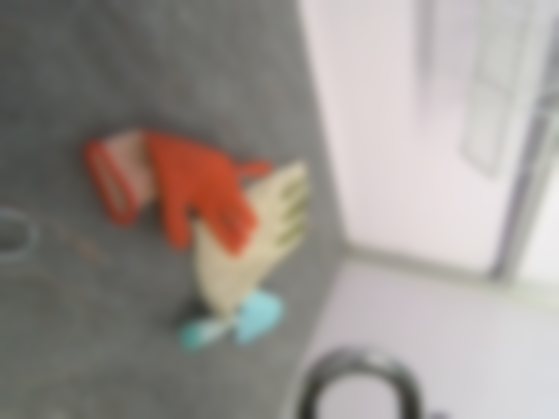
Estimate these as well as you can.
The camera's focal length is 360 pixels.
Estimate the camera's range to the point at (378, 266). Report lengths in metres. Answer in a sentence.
The camera is 0.902 m from the point at (378, 266).
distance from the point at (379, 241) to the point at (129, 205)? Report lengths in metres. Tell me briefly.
Approximately 0.676 m.
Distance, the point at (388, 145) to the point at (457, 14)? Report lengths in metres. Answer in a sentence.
It's about 0.243 m.
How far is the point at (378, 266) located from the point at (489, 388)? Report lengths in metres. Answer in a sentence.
It comes to 0.362 m.
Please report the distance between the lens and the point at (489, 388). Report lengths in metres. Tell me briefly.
0.651 m.
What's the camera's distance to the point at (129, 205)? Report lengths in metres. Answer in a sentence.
That's 0.333 m.
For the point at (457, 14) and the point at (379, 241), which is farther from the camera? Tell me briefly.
Farther: the point at (379, 241)
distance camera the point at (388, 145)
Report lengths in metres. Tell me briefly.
Roughly 0.677 m from the viewpoint.
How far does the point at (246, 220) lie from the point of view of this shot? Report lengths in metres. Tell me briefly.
0.452 m from the camera.
